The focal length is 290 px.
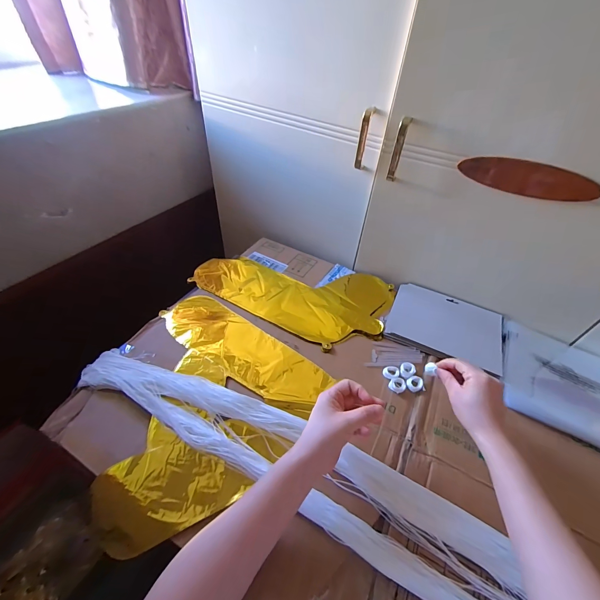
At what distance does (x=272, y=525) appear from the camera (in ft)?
1.043

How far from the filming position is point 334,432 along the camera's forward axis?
1.091 ft

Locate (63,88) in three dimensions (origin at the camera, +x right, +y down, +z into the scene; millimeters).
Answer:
(-724, -646, 901)

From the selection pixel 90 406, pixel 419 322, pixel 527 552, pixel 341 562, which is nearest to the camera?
pixel 527 552

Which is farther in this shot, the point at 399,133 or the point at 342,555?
the point at 399,133

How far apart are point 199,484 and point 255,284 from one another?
1.240ft

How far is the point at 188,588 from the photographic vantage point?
28.4 centimetres

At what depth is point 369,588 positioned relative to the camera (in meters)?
0.331

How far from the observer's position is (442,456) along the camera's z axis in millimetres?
421

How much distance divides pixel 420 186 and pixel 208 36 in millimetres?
572

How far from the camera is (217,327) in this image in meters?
0.545

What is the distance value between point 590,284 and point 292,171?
73.0 cm

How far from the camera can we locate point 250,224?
0.961 m

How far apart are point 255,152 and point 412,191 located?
0.462 metres

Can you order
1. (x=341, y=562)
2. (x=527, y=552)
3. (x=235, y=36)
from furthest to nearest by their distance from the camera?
1. (x=235, y=36)
2. (x=341, y=562)
3. (x=527, y=552)

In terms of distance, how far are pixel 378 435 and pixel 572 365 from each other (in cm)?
43.4

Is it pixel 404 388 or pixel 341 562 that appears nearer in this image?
pixel 341 562

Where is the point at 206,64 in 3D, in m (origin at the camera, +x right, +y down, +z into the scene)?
(-0.216, -0.543, 0.679)

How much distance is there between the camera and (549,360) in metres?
0.546

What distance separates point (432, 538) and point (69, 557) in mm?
876

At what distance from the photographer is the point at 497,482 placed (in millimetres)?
333

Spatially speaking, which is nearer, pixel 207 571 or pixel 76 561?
pixel 207 571

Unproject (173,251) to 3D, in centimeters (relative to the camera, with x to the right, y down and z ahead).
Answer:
(-44.8, -17.1, 104.4)
